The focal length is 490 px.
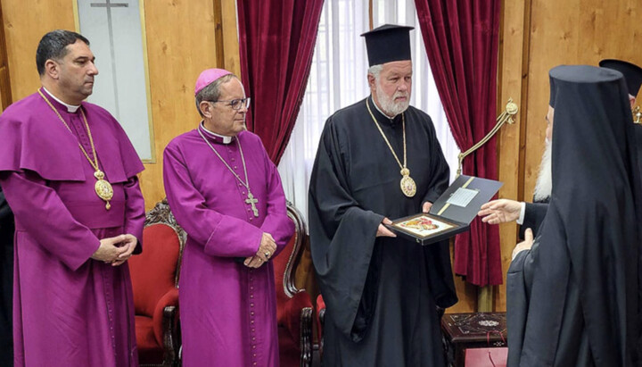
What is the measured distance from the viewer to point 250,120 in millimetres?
3713

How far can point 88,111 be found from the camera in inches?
101

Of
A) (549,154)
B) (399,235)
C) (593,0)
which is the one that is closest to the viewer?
(549,154)

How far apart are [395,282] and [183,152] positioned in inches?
52.1

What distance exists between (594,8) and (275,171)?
2.80m

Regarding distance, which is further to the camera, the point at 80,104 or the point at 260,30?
the point at 260,30

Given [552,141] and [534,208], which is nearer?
[552,141]

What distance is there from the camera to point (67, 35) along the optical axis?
2391mm

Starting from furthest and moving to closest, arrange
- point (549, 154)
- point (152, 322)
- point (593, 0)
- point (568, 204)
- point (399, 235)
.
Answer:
point (593, 0) > point (152, 322) > point (399, 235) > point (549, 154) > point (568, 204)

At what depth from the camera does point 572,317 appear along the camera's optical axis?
1690 millimetres

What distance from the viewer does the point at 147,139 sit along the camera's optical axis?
12.5 ft

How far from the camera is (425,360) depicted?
9.05 ft

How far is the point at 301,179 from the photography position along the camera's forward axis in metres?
3.93

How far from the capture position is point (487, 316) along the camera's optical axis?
3.35 metres

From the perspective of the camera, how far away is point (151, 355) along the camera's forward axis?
9.98 ft

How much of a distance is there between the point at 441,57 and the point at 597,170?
225 cm

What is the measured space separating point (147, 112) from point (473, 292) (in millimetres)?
2970

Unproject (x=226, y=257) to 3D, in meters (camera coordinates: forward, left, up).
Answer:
(2.55, 0.49, -0.39)

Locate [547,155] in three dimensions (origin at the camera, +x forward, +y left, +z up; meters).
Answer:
(2.09, -0.97, 0.12)

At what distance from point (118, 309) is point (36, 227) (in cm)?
60

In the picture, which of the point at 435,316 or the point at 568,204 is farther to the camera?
the point at 435,316

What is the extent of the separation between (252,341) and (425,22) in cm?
251

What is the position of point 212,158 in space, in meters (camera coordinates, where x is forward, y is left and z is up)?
(2.59, 0.57, 0.13)
